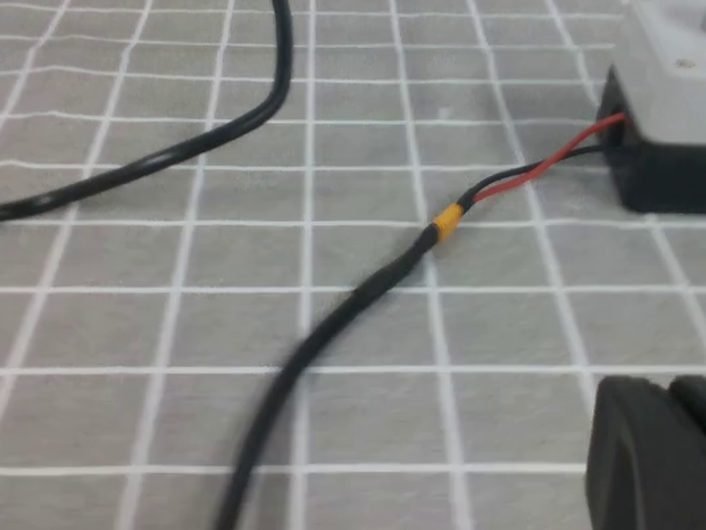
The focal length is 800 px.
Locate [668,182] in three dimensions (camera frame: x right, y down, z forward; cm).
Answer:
(13.1, -3.5, 33.8)

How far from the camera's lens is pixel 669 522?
7.8 cm

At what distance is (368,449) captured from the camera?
0.843 feet

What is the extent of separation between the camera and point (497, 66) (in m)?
0.45

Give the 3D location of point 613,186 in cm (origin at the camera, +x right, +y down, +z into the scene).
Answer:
(11.7, -3.5, 36.3)

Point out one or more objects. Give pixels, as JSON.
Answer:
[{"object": "black cable", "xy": [330, 325]}]

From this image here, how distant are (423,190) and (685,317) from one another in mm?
121

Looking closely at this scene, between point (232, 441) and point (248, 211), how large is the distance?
120 millimetres

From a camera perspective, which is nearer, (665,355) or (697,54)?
(665,355)

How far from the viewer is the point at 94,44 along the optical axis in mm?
462

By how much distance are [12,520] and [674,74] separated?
0.28m

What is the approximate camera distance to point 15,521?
236 millimetres

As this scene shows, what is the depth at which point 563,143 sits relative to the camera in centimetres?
38.8

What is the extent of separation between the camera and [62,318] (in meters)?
0.30

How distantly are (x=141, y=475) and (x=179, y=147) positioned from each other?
0.14 metres

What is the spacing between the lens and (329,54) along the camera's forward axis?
17.90 inches

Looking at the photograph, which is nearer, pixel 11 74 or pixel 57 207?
pixel 57 207

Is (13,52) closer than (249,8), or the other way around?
(13,52)
